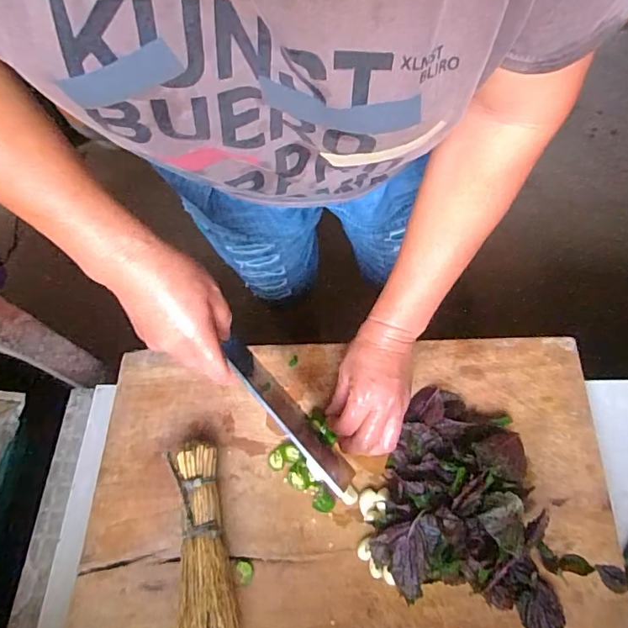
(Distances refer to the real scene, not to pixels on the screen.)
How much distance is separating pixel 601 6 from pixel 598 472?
0.41 m

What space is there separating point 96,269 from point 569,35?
1.178 ft

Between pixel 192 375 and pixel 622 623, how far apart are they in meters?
0.47

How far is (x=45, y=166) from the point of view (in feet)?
1.15

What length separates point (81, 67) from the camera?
0.764 ft

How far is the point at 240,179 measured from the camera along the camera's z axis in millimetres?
358

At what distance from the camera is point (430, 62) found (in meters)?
0.23

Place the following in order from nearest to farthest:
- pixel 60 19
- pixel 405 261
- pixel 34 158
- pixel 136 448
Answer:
pixel 60 19, pixel 34 158, pixel 405 261, pixel 136 448

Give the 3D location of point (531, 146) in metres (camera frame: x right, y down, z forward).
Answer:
(0.164, -0.125, 0.342)

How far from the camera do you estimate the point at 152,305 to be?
38.4cm

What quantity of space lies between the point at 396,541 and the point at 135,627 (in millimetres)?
252

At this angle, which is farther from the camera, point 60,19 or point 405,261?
point 405,261

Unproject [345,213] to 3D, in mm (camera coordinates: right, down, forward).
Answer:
(45, -137, 638)

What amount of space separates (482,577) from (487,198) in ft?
1.04

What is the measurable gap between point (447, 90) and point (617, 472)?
46.4 cm

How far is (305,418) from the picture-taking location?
0.51 m

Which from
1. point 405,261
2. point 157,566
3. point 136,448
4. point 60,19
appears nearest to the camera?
point 60,19

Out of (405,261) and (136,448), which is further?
(136,448)

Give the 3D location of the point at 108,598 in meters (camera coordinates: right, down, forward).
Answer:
(-0.189, 0.264, 0.476)

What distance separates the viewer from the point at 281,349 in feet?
1.82

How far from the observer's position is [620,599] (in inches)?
16.41

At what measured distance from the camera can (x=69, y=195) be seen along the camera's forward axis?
35.6 centimetres

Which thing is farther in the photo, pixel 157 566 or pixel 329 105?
pixel 157 566
